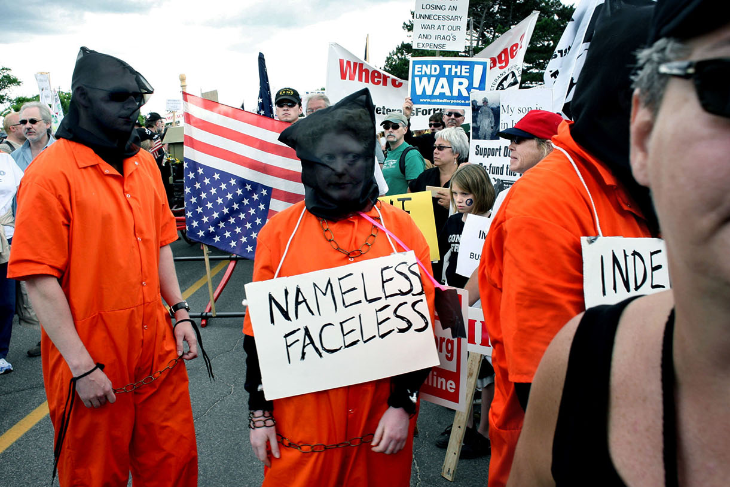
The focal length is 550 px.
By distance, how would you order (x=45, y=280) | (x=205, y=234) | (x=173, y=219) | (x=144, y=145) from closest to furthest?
(x=45, y=280) < (x=173, y=219) < (x=205, y=234) < (x=144, y=145)

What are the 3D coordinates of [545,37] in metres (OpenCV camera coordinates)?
(12.59, -14.36, 38.68)

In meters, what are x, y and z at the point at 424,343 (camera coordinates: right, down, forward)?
(0.23, 0.38, 2.13)

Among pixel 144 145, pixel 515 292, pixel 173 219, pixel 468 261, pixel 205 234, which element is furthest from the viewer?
pixel 144 145

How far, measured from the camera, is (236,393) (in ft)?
14.7

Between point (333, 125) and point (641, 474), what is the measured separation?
5.36 feet

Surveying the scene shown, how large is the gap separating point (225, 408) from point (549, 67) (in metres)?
4.43

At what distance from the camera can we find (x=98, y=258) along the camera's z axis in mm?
2263

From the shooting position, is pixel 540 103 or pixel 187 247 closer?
pixel 540 103

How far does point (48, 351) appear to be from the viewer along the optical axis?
2.35 m

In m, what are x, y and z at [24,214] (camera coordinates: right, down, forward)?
(-1.35, -0.12, 2.15)

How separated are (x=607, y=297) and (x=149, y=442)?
6.75ft

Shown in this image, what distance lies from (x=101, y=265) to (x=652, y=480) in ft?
7.00

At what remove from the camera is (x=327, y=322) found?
2.07 meters

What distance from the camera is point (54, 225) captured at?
217 cm

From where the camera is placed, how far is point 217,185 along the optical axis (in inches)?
183

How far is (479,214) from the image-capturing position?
4.18 metres

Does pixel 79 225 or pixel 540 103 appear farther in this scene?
pixel 540 103

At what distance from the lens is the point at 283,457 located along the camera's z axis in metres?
2.00

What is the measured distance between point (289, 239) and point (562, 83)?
3758 mm

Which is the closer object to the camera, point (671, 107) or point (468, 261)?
point (671, 107)

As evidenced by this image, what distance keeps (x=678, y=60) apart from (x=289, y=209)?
5.50ft

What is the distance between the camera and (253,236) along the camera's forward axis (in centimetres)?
470
